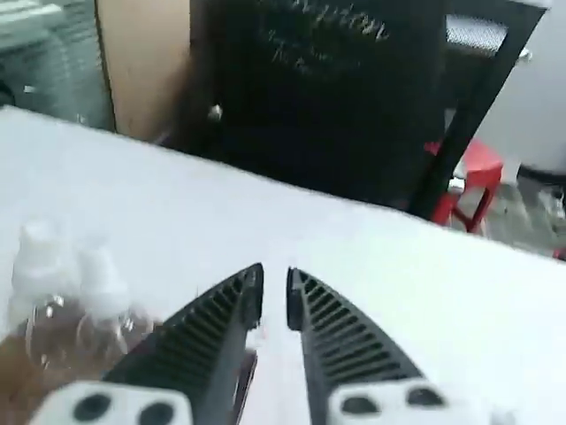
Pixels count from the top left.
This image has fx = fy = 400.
<question>Who is nearer to the camera, pixel column 328, row 206 or pixel column 135, row 269?</question>
<answer>Pixel column 135, row 269.</answer>
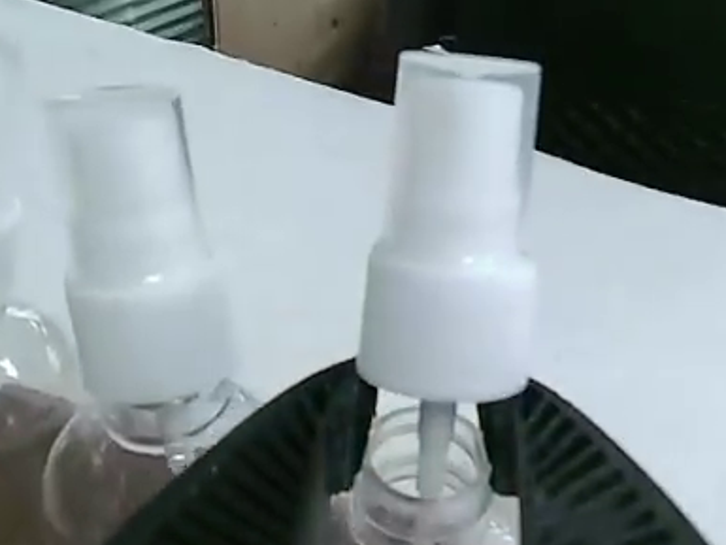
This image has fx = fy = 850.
<question>Who is nearer to the camera, pixel column 6, row 440 or pixel column 272, row 17?</question>
<answer>Pixel column 6, row 440.</answer>
